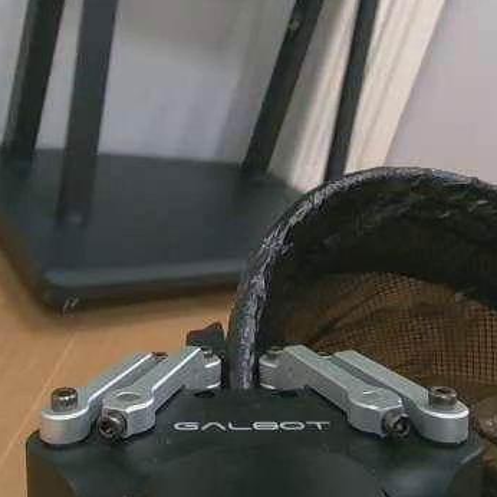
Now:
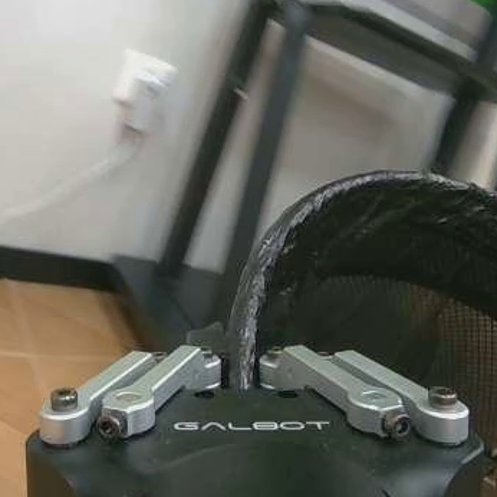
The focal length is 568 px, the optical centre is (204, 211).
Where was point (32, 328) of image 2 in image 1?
out of view
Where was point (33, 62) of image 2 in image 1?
out of view
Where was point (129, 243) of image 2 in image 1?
out of view
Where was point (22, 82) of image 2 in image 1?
out of view
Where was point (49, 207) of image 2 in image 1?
out of view
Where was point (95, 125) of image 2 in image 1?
out of view
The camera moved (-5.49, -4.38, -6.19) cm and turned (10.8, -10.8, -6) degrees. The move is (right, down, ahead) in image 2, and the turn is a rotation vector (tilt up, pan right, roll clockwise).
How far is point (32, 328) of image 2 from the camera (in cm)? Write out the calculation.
Match in image 1: out of view, so can't triangulate
Depth ≈ 87.2 cm
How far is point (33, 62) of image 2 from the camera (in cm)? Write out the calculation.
Match in image 1: out of view, so can't triangulate
Depth ≈ 89.0 cm
